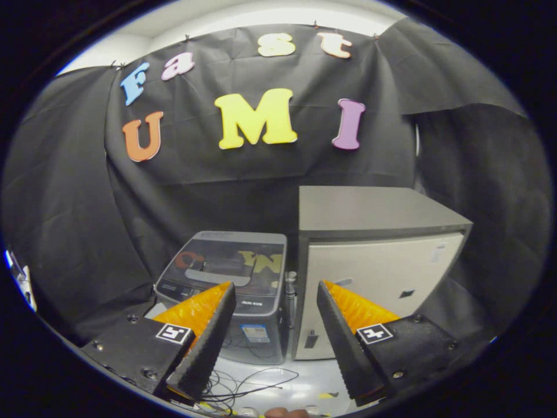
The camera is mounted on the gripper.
I want to know how far the small grey top-loading washing machine at (225, 275) is from the camera. Use centimeters. Answer in JSON.
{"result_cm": 52.5}

From the camera, how far is point (384, 107) in centimeters? Answer in JSON.
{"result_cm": 70.5}

How far is it from the small grey top-loading washing machine at (225, 275) over to the taller grey cabinet at (375, 255) in centimeters? Answer in JSON.
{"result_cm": 42.6}

